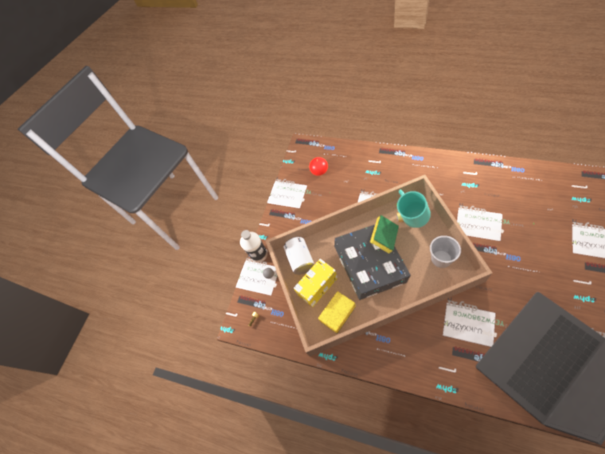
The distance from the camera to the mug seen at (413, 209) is 4.3ft.
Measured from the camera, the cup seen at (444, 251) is 4.1ft away.
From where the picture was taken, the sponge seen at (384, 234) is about 4.0ft away.
